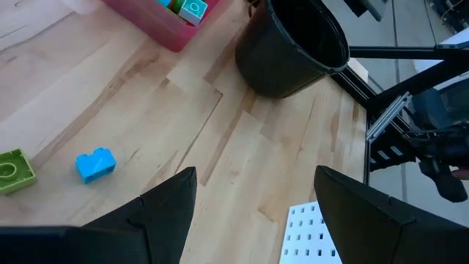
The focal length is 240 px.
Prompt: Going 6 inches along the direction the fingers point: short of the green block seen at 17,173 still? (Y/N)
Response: N.

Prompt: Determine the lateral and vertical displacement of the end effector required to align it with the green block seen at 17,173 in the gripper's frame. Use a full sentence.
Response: Aligning the claw with the green block seen at 17,173 in the gripper frame takes 8.1 inches to the left and 1.9 inches down.

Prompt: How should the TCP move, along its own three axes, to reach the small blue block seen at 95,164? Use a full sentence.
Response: The hand-frame displacement from the fingertips to the small blue block seen at 95,164 is 6.0 inches to the left, 2.1 inches down and 4.5 inches forward.

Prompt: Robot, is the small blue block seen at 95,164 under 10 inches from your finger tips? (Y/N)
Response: Y.

